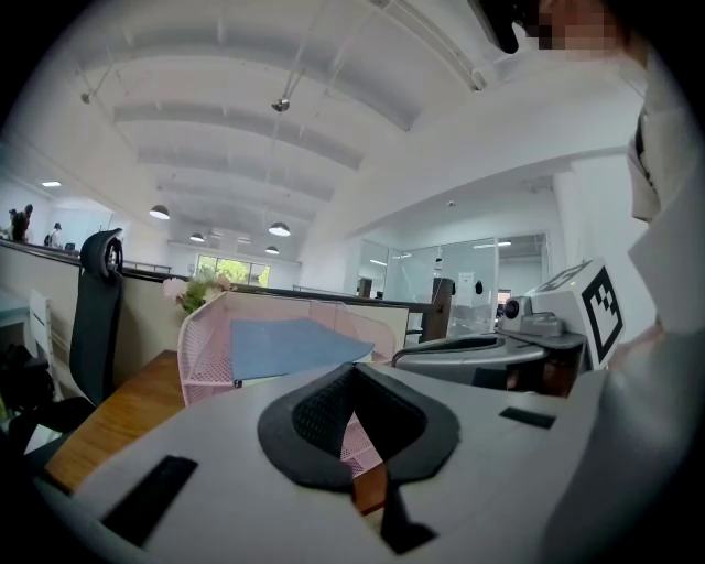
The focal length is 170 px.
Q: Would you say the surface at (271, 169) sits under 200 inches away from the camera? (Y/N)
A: Y
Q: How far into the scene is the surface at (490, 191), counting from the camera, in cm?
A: Roughly 127.5 centimeters from the viewpoint.
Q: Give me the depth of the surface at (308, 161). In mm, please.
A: Maybe 2962 millimeters.
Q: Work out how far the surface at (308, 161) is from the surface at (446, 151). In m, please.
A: My estimate is 2.686 meters.
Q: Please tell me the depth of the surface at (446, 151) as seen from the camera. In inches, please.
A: That's 57.4 inches.
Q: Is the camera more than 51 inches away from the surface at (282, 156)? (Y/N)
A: Y
